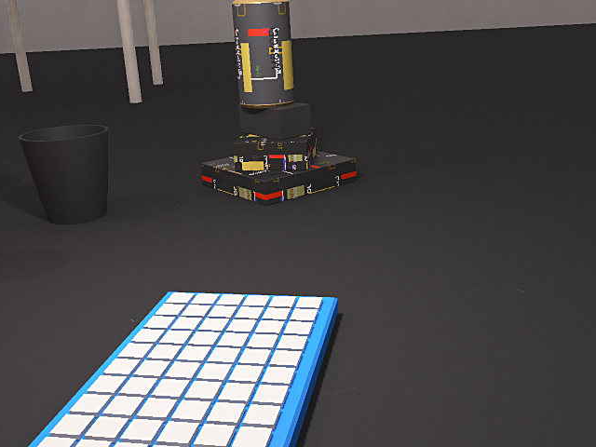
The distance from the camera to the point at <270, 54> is 76 cm.
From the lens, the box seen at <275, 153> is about 77 cm away.
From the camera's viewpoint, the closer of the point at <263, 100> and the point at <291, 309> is the point at <291, 309>.
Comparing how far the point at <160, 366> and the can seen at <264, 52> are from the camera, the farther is the can seen at <264, 52>.
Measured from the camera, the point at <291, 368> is 38 cm away.
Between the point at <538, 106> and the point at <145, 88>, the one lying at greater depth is the point at <145, 88>.
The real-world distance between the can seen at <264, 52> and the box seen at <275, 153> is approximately 11 cm.
